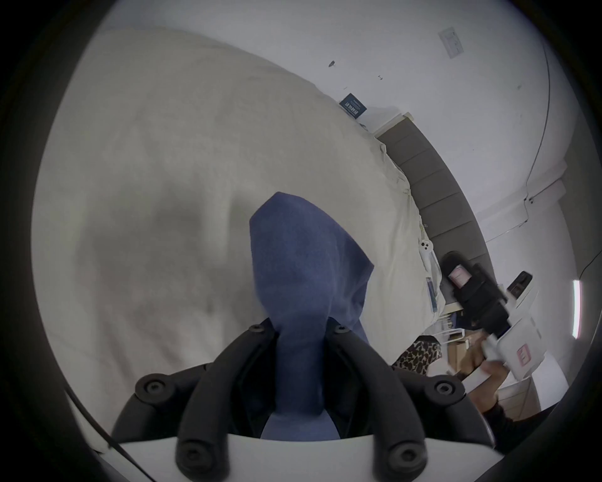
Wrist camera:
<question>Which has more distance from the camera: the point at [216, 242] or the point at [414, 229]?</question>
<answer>the point at [414, 229]</answer>
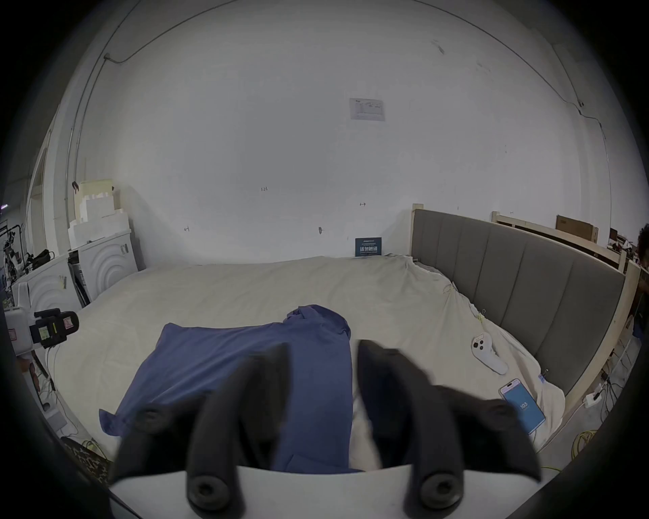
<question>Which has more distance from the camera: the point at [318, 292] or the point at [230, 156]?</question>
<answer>the point at [230, 156]</answer>
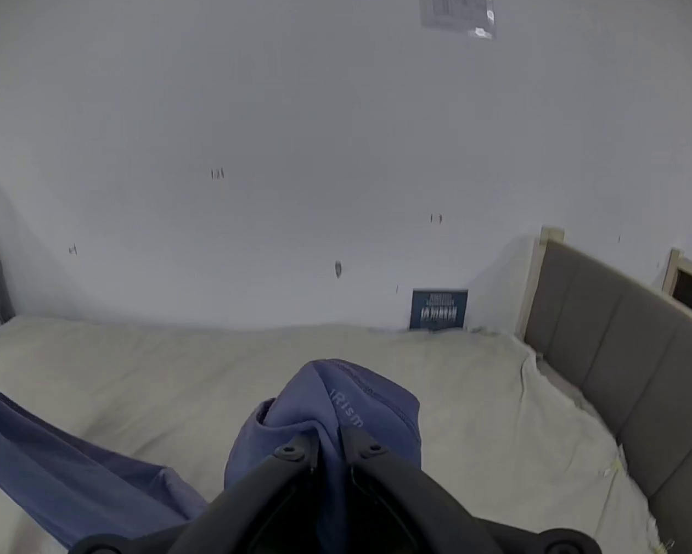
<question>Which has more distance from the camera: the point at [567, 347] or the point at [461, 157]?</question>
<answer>the point at [461, 157]</answer>
